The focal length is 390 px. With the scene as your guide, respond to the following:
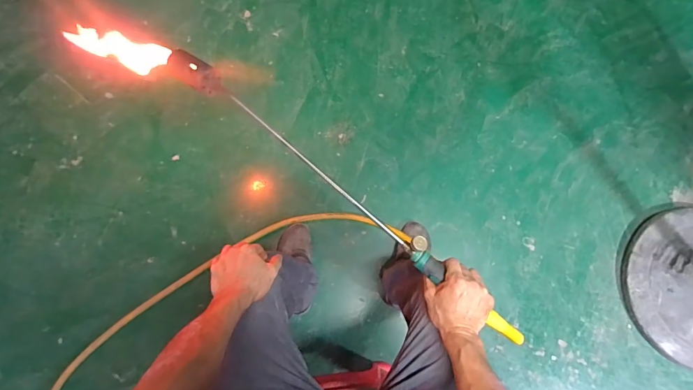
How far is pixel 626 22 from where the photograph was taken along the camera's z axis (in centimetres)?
129.1

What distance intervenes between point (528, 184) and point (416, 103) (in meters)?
0.420

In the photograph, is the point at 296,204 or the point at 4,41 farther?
the point at 4,41

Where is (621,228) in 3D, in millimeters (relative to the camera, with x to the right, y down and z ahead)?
(792, 98, 1124)

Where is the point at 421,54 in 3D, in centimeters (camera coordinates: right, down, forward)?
(24.2, -45.3, 125.5)

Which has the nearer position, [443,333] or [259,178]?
[443,333]

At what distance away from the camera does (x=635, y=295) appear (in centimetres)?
107.2

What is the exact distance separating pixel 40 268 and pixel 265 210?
650mm

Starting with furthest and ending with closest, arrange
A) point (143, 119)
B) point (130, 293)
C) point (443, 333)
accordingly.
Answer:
point (143, 119) > point (130, 293) > point (443, 333)

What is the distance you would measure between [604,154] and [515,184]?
0.282 metres

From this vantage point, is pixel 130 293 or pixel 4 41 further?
pixel 4 41

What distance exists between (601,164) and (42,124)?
1726 mm

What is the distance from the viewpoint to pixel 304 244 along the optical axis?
1.100 meters

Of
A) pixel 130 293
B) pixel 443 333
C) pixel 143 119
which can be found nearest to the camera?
pixel 443 333

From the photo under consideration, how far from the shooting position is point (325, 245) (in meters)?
1.125

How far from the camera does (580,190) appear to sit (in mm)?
1161

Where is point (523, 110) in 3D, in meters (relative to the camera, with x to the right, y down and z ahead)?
(0.555, -0.264, 1.223)

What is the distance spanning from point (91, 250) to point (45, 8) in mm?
817

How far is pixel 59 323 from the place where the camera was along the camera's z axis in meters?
1.089

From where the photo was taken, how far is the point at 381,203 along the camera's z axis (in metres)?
1.165

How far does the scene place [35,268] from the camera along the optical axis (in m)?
1.106

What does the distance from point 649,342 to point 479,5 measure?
1.125 m

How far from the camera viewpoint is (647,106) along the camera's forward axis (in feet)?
4.015
